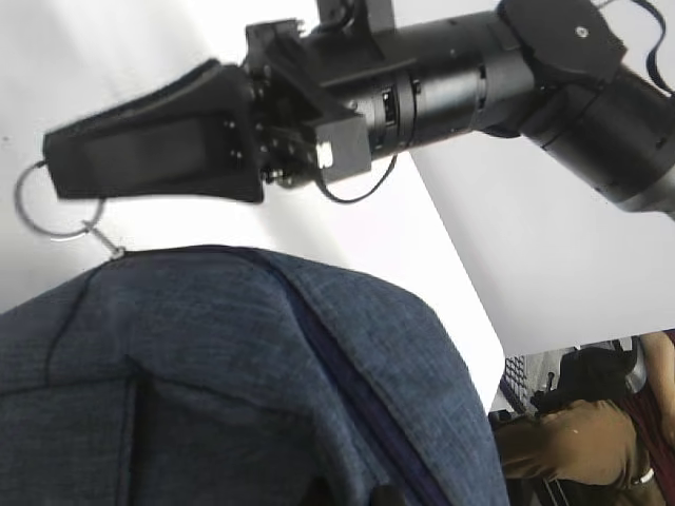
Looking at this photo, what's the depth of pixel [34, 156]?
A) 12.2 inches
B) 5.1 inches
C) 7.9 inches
A)
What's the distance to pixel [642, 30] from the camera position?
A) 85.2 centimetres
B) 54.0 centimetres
B)
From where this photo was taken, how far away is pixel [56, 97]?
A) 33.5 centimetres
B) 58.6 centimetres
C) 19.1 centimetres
A)
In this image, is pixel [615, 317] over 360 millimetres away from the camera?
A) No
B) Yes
B)
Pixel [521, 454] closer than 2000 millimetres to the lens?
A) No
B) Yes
B)
